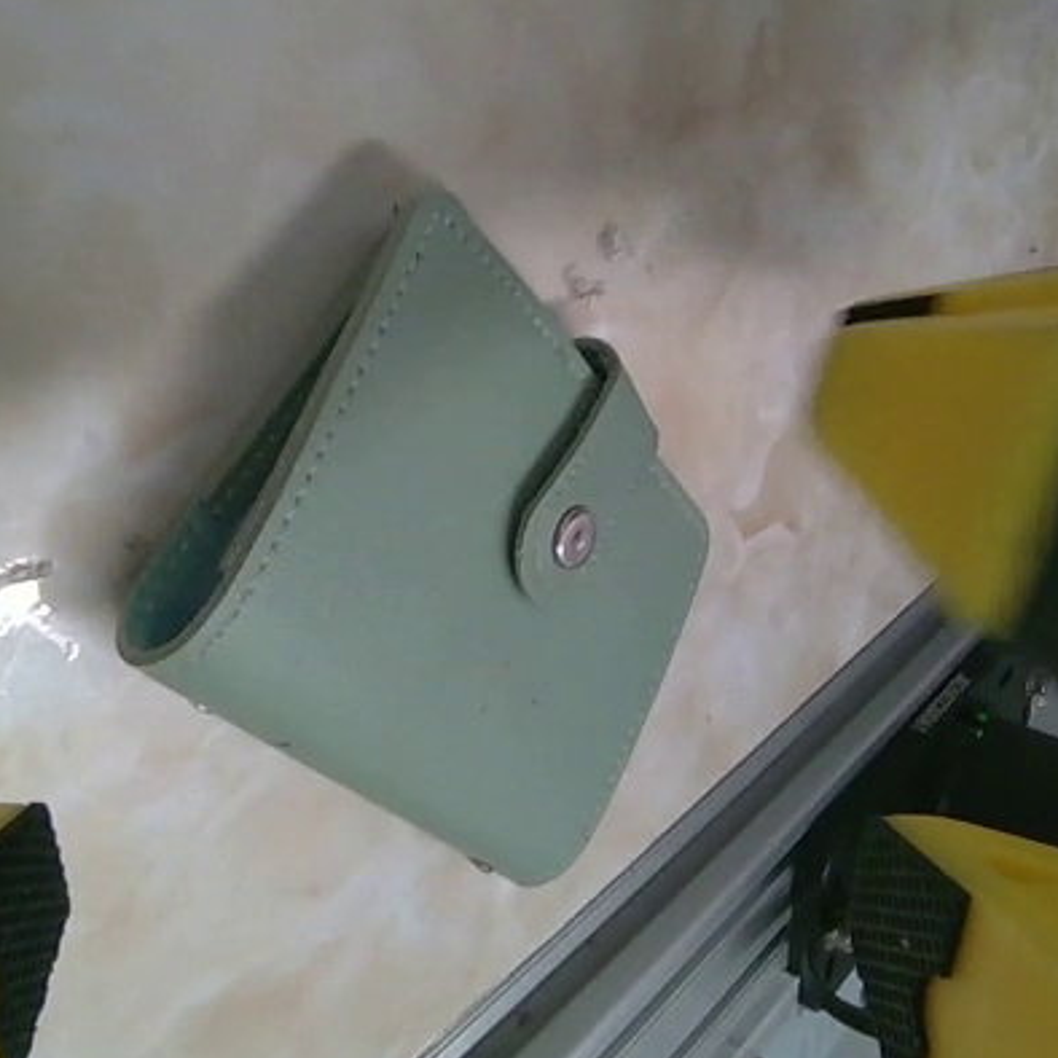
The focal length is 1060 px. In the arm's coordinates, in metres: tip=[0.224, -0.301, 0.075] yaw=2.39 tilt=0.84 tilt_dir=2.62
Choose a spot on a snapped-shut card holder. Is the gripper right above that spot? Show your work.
Snapped-shut card holder: pixel (414, 549)
Going straight down, the gripper lands at: (167, 690)
Gap right in the picture ≈ 0.038 m
Gap up in the picture ≈ 0.009 m
Picture right, in the arm's axes = (cos(yaw), sin(yaw)) = (cos(2.39), sin(2.39)) = (-0.731, 0.683)
Picture up, in the arm's axes = (-sin(yaw), cos(yaw)) = (-0.683, -0.731)
Move = gap right · picture right + gap up · picture up = 0.038 · (-0.731, 0.683) + 0.009 · (-0.683, -0.731) = (-0.034, 0.019) m
New position = tip + move = (0.224, -0.301) + (-0.034, 0.019) = (0.190, -0.282) m
Distance to move = √((-0.034)² + 0.019²) = 0.039 m
Lined up (within 0.02 m)? 0.039 ≥ 0.02, so no
